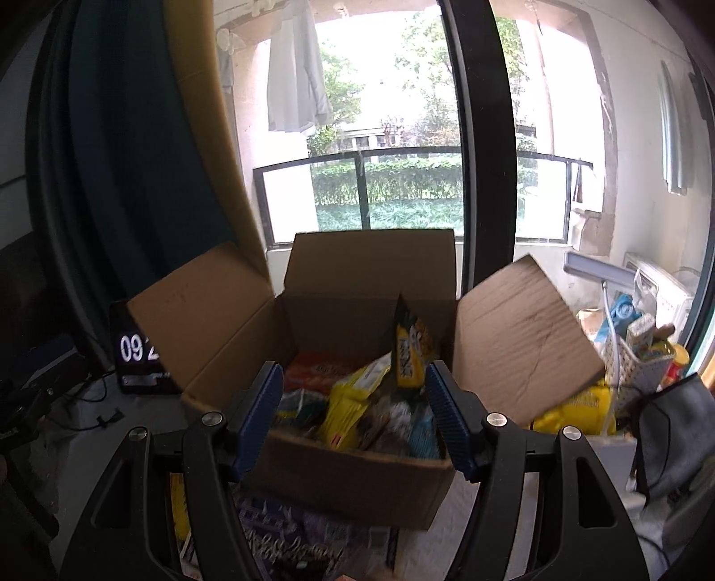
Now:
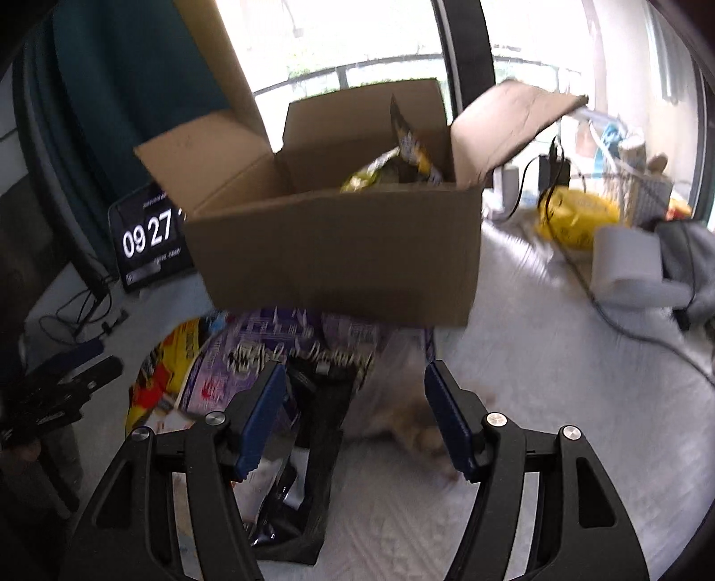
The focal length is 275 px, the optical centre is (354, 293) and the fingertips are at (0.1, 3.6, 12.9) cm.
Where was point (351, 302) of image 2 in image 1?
[330, 507]
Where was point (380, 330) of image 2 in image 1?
[353, 528]
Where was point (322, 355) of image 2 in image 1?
[302, 548]
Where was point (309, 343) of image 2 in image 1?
[292, 536]
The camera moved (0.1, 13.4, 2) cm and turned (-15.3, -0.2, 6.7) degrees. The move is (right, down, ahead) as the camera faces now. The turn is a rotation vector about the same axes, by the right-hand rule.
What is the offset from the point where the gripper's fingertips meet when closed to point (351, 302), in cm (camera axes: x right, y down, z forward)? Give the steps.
In image 1: (330, 507)
Lens distortion: too large to triangulate
Estimated depth ≈ 22.5 cm
Right of the camera = (x - centre x) × depth / focal length = (351 - 354) × 22.5 / 275 = -0.2 cm
Down from the camera = (y - centre y) × depth / focal length = (302 - 293) × 22.5 / 275 = 0.7 cm
From the fingertips = (right, down, depth) - fingertips = (-0.2, 0.7, 22.5) - (0.1, 3.6, 12.9) = (-0.3, -2.9, 9.6) cm
Between the fingers? no
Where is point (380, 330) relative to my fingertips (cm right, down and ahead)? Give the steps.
In image 1: (353, 528)
Lens distortion: too large to triangulate
Estimated depth ≈ 22.4 cm
Right of the camera = (x - centre x) × depth / focal length = (380 - 354) × 22.4 / 275 = 2.1 cm
Down from the camera = (y - centre y) × depth / focal length = (330 - 293) × 22.4 / 275 = 3.0 cm
From the fingertips = (right, down, depth) - fingertips = (2.1, 3.0, 22.4) - (0.1, 3.6, 12.9) = (2.0, -0.6, 9.5) cm
Between the fingers? no
